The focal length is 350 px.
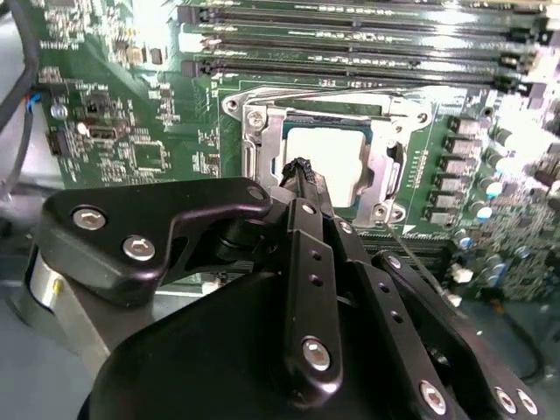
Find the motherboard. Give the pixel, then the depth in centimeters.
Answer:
(131,131), 18.0 centimeters

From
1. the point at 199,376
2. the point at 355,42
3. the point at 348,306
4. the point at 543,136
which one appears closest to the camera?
the point at 199,376

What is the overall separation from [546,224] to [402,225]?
8.5 centimetres

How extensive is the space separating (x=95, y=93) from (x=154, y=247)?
5.16 inches

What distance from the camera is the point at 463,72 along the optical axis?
0.160 m

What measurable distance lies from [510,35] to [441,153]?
0.193 feet

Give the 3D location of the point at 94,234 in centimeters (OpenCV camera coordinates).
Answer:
(-3.8, 0.6, 7.1)

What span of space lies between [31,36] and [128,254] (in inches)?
5.56

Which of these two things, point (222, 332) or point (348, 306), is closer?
point (222, 332)

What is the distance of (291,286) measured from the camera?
8.0 cm

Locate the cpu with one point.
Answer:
(330,157)

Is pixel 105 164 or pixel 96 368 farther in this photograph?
pixel 105 164

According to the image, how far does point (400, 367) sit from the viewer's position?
0.232 ft

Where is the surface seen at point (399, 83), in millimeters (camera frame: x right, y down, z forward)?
(57, -58, 163)

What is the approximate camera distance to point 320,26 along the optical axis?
0.151m

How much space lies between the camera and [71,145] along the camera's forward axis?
0.606 feet

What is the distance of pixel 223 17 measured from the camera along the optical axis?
0.148 m

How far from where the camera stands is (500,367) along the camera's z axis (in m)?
0.091

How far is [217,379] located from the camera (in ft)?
0.198
